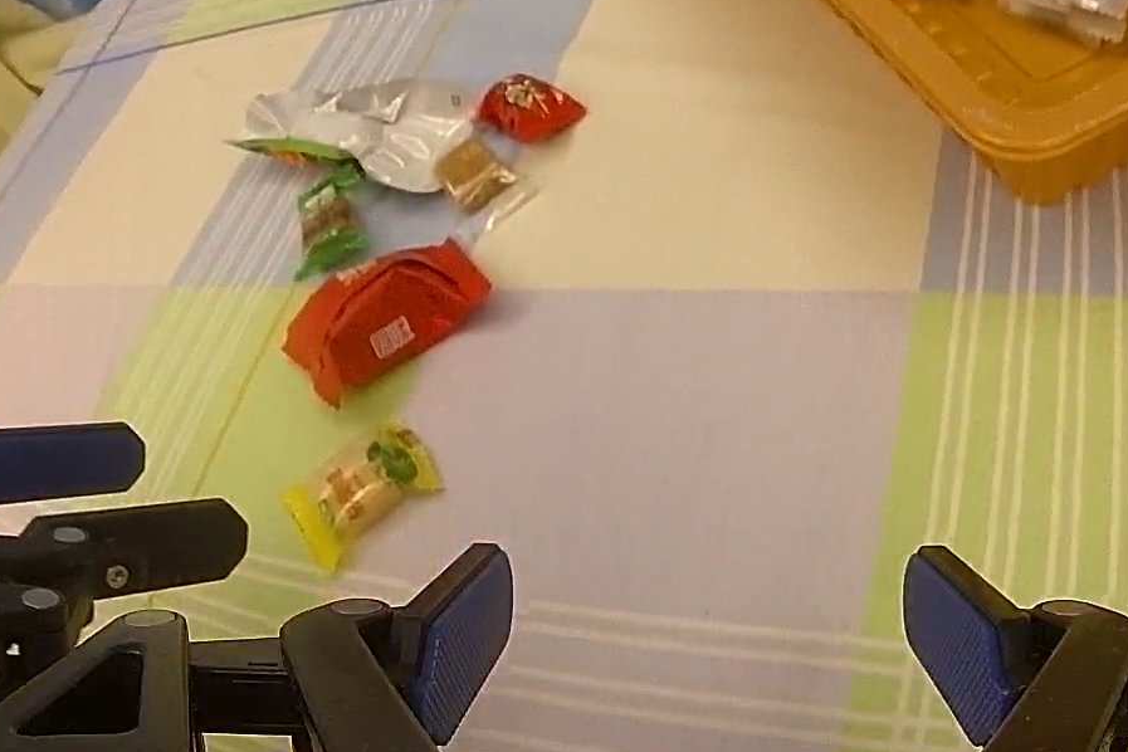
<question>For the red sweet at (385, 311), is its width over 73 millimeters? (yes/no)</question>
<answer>No</answer>
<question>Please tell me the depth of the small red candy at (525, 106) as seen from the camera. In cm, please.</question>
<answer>The camera is 32.3 centimeters from the small red candy at (525, 106).</answer>
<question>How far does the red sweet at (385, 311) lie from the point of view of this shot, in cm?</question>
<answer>That's 27.6 centimeters.</answer>
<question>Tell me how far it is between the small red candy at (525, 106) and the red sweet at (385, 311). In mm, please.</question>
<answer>It comes to 94 millimeters.</answer>
